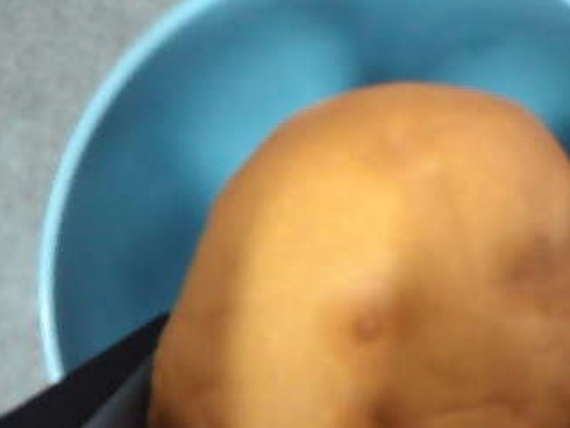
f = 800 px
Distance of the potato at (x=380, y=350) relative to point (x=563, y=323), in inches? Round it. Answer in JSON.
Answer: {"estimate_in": 1}
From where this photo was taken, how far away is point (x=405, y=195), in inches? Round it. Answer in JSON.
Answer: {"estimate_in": 3}
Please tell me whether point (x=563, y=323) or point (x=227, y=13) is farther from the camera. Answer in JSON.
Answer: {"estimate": "point (x=227, y=13)"}
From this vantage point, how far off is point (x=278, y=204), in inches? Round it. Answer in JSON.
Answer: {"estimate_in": 4}
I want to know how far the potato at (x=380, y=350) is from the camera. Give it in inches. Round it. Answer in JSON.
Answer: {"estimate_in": 3}
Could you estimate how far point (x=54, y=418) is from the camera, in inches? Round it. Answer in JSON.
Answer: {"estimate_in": 4}
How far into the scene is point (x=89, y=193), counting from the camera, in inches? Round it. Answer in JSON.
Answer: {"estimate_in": 6}
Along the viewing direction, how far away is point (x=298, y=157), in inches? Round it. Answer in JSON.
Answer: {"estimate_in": 4}
